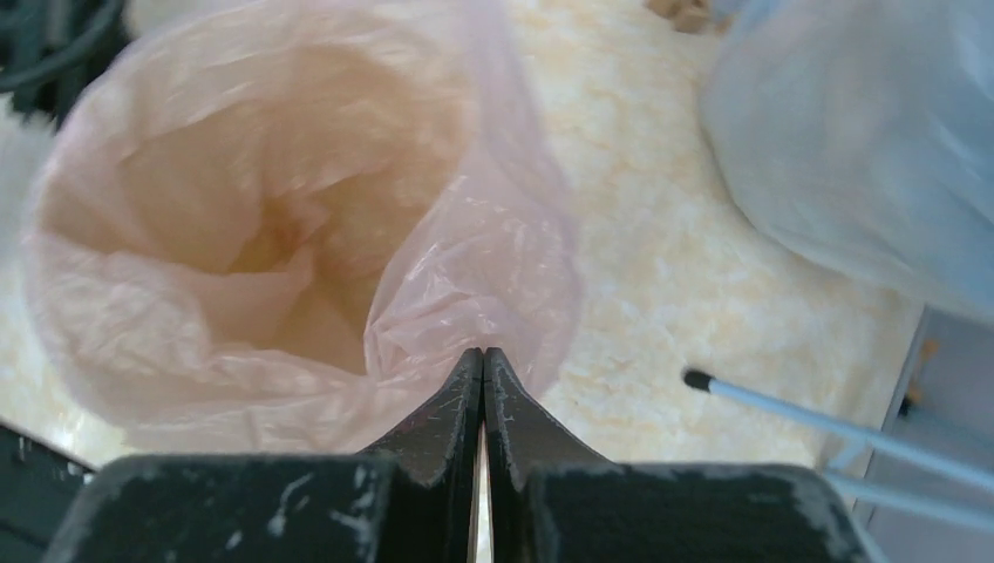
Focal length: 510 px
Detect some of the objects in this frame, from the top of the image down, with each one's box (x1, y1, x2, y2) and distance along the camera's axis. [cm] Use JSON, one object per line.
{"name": "clear plastic bag", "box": [701, 0, 994, 321], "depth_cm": 29.4}
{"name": "black plastic part", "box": [0, 0, 130, 124], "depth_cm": 26.0}
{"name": "black plastic part", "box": [683, 368, 715, 392], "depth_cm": 50.1}
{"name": "light blue metal rod", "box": [826, 441, 867, 472], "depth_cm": 52.5}
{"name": "light blue metal rod", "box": [823, 472, 994, 534], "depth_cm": 41.9}

